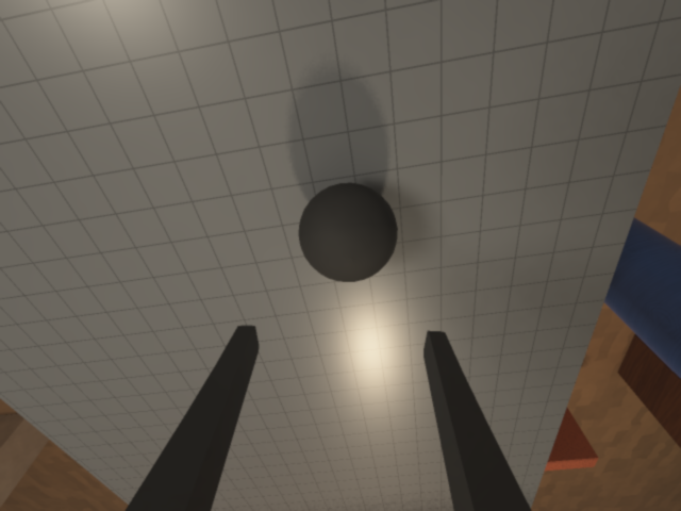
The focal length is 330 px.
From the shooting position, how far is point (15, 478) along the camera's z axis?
5.557ft

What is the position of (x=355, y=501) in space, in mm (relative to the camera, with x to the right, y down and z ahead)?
(21, 333, 450)

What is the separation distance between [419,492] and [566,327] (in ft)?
1.017

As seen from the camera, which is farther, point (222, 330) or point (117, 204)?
point (222, 330)

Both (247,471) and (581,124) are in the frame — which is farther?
(247,471)

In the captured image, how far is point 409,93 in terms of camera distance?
0.176 meters

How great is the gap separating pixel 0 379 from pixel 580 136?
19.52 inches

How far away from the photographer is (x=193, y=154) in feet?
0.636

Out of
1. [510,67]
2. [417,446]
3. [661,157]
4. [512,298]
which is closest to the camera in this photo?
[510,67]

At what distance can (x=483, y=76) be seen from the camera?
17.2cm

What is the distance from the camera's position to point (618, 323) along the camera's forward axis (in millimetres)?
1464

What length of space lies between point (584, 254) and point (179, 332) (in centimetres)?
31.2

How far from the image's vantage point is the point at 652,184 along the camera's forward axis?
1.114m

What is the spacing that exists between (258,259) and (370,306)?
0.092 meters

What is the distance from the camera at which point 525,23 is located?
16.0cm

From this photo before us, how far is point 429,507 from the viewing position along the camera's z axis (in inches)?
18.14

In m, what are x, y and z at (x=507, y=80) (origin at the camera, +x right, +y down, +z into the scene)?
(0.087, -0.091, 0.173)
